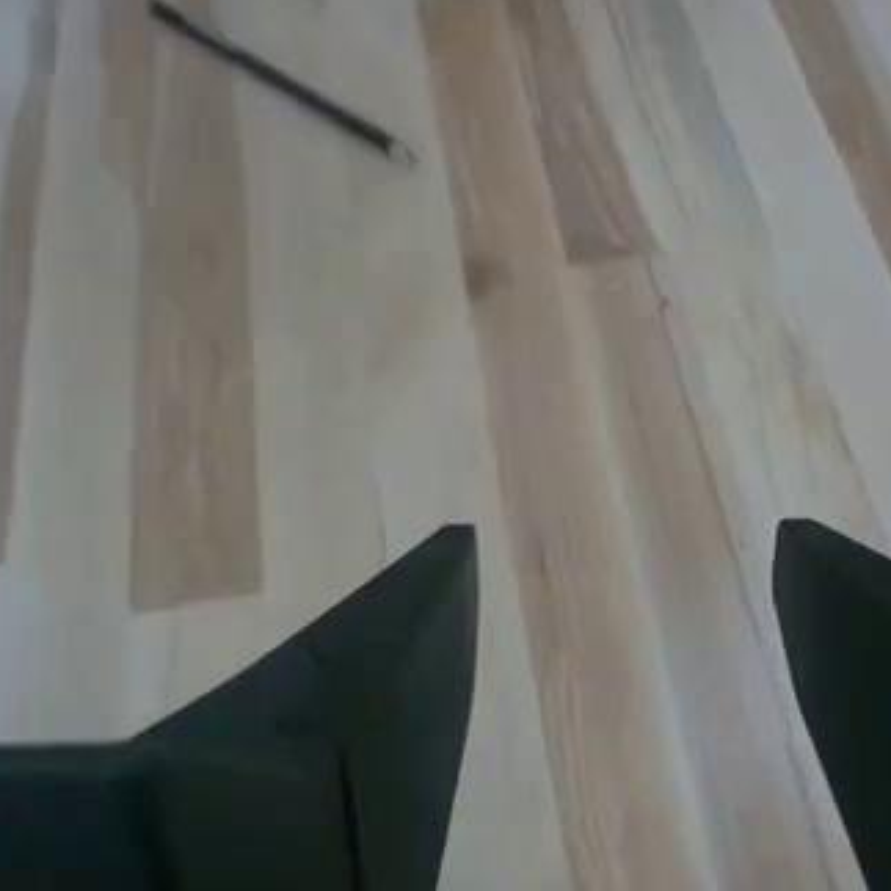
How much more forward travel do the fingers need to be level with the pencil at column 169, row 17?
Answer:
Looks like 39.0 cm.
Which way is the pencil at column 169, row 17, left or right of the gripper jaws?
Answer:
Left.
